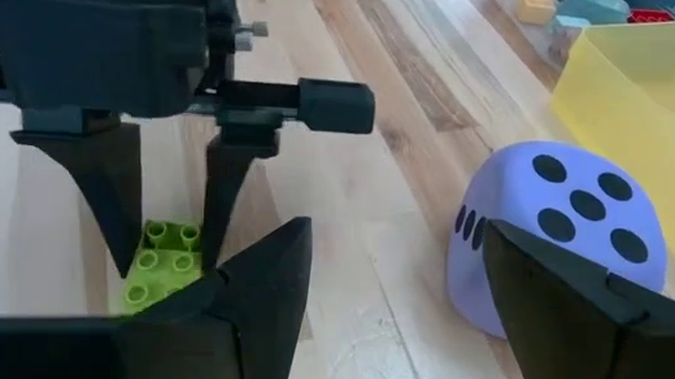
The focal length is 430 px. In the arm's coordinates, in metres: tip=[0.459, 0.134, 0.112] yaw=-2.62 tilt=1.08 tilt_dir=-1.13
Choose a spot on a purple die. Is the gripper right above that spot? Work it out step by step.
Purple die: at (545, 186)
Where the gripper would land: (342, 369)
Gap right in the picture ≈ 0.082 m
Gap up in the picture ≈ 0.061 m
Picture right, in the arm's axes = (cos(yaw), sin(yaw)) = (cos(-2.62), sin(-2.62)) = (-0.867, -0.498)
Picture up, in the arm's axes = (-sin(yaw), cos(yaw)) = (0.498, -0.867)
Move = gap right × picture right + gap up × picture up = 0.082 × (-0.867, -0.498) + 0.061 × (0.498, -0.867) = (-0.041, -0.094) m
New position = tip + move = (0.459, 0.134) + (-0.041, -0.094) = (0.418, 0.040) m
Distance to move = √((-0.041)² + (-0.094)²) = 0.103 m
Lined up (within 0.02 m)? 0.103 ≥ 0.02, so no
